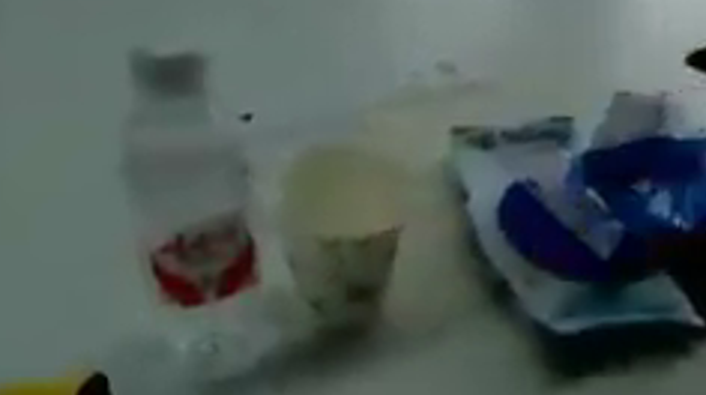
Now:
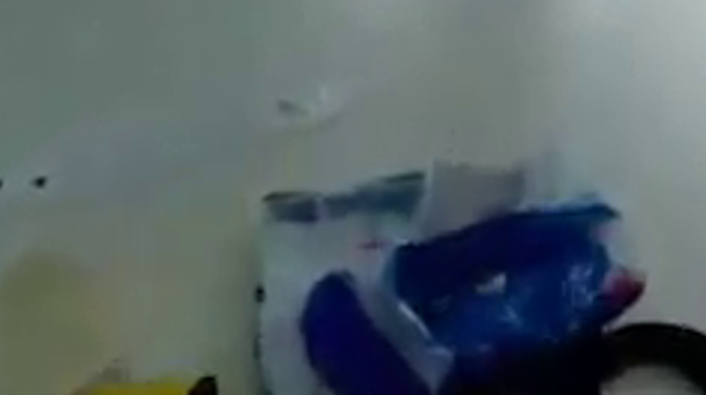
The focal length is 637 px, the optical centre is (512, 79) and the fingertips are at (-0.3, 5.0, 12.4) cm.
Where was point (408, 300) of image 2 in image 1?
[592, 189]
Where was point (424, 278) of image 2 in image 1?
[598, 177]
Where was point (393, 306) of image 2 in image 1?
[579, 195]
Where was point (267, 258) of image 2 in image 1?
[464, 172]
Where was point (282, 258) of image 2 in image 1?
[476, 171]
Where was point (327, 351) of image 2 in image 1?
[519, 235]
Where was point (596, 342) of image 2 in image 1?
out of view
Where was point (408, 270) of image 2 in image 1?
[589, 170]
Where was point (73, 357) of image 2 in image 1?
[355, 218]
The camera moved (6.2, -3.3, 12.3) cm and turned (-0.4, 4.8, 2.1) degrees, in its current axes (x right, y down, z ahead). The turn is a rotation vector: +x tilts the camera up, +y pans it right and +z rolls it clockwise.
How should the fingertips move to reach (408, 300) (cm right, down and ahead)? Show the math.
Match in image 1: (592, 189)
Lens distortion: small
Without the rotation = (592, 189) rotated by (0.4, -4.8, -2.1) degrees = (542, 182)
Shift in x = 542 - 408 = 134 px
Pixels from centre = 542 - 512 = 30 px
Depth = (focal length × move right - pixels from centre × move ahead) / shift = (637 × 6.2 - 30 × 12.3) / 134 = (3949.4 - 369) / 134 = 3580.4 / 134 = 26.7 cm
Right of the camera ≈ -4.6 cm
Down from the camera ≈ 9.8 cm
From the fingertips = (right, down, depth) - fingertips = (-4.6, 9.8, 26.7) - (-0.3, 5.0, 12.4) = (-4.3, 4.8, 14.3) cm
Between the fingers? no
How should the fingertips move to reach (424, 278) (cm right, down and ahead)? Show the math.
Match in image 1: (598, 177)
Lens distortion: small
Without the rotation = (598, 177) rotated by (0.4, -4.8, -2.1) degrees = (548, 169)
Shift in x = 548 - 424 = 124 px
Pixels from centre = 548 - 512 = 36 px
Depth = (focal length × move right - pixels from centre × move ahead) / shift = (637 × 6.2 - 36 × 12.3) / 124 = (3949.4 - 442.8) / 124 = 3506.6 / 124 = 28.3 cm
Right of the camera ≈ -4.1 cm
Down from the camera ≈ 9.2 cm
From the fingertips = (right, down, depth) - fingertips = (-4.1, 9.2, 28.3) - (-0.3, 5.0, 12.4) = (-3.8, 4.2, 15.9) cm
Between the fingers? no
